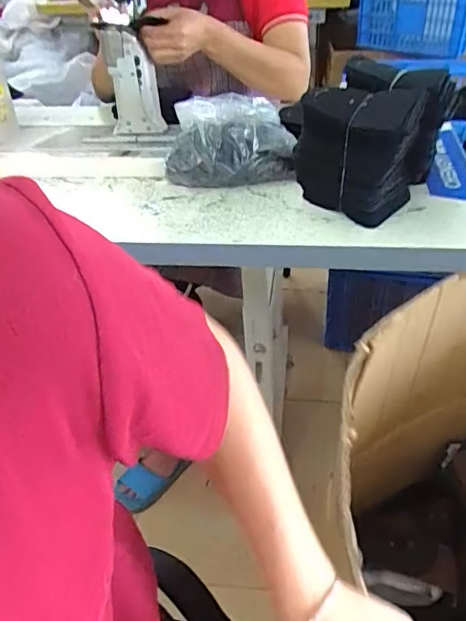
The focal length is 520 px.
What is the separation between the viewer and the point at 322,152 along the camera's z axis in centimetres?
73.9

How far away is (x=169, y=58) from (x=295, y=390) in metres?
0.965

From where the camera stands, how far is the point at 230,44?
873 millimetres

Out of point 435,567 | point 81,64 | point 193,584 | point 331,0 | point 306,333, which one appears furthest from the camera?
point 306,333

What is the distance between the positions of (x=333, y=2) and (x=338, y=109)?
1.330 m

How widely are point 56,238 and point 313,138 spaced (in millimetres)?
587

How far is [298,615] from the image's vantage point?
36.1cm

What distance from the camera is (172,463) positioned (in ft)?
4.402

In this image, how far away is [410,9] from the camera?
1.675 meters

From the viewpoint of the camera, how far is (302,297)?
1931 mm

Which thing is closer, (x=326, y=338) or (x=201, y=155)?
(x=201, y=155)

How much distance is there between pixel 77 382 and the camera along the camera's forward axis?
198 millimetres

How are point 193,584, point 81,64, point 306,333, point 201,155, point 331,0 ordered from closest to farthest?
1. point 193,584
2. point 201,155
3. point 81,64
4. point 331,0
5. point 306,333

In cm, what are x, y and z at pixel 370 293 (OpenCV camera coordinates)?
(37.9, -4.7, 142.2)

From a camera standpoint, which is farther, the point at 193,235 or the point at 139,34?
the point at 139,34

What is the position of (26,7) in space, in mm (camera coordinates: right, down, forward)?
(-722, -1064, 1823)

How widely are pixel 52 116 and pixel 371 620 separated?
41.33 inches

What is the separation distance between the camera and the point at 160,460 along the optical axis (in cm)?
130.0

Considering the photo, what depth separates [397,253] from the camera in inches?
26.49

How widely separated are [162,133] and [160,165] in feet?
0.383

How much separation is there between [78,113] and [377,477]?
36.82 inches

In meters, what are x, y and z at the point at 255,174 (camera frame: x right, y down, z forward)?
(0.036, -0.211, 0.798)
